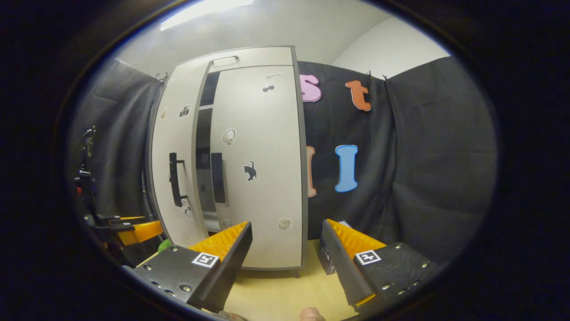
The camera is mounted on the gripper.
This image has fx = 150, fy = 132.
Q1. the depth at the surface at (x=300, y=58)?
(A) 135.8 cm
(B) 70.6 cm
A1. A

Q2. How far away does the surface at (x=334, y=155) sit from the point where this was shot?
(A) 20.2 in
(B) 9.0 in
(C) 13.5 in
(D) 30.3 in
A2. D

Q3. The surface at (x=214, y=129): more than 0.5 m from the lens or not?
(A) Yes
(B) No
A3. B

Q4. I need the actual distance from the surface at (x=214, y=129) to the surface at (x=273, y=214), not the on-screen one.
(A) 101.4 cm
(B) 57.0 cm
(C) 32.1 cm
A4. C

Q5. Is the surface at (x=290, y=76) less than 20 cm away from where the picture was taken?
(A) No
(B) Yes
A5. A

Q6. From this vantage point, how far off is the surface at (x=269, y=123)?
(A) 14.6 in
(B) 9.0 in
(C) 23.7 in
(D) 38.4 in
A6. A

